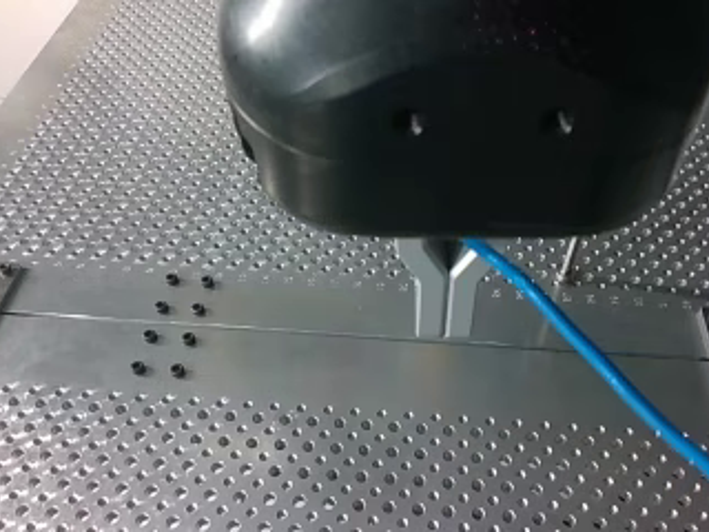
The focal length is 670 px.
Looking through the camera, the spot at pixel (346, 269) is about fifty-nine centimetres away.
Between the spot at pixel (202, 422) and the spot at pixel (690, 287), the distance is forty-two centimetres.
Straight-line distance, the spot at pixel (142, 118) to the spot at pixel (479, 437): fifty centimetres.
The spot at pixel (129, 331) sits fifty-five centimetres from the camera.
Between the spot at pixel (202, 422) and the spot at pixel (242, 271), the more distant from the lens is the spot at pixel (242, 271).
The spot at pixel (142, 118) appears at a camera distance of seventy-four centimetres.
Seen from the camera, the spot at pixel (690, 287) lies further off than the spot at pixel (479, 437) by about nine centimetres.
